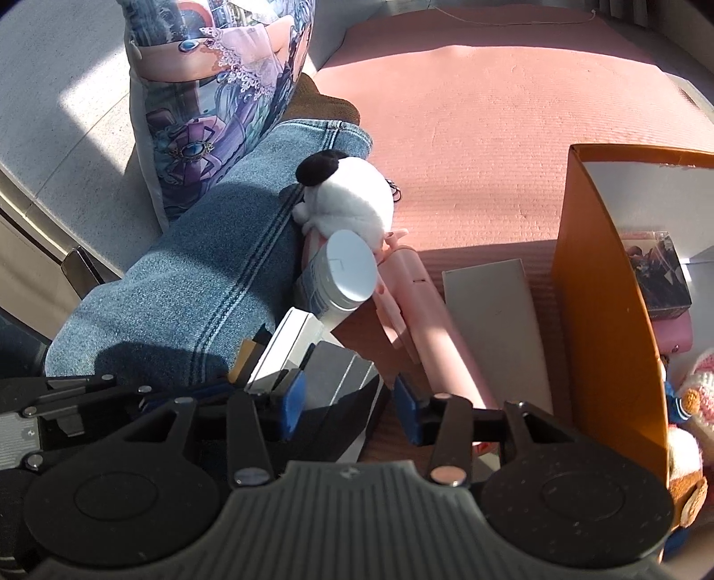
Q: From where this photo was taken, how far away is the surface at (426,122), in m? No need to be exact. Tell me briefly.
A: Maybe 0.38 m.
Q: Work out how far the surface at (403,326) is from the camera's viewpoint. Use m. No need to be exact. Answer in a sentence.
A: The depth is 0.20 m.
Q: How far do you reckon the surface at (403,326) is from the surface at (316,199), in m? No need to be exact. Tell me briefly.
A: Just about 0.12 m.
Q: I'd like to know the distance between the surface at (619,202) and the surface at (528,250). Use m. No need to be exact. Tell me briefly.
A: Somewhere around 0.10 m.
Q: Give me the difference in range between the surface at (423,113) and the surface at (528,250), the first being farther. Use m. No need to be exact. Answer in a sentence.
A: It's 0.15 m farther away.
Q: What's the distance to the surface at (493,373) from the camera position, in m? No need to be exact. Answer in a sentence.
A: The camera is 0.18 m from the surface at (493,373).
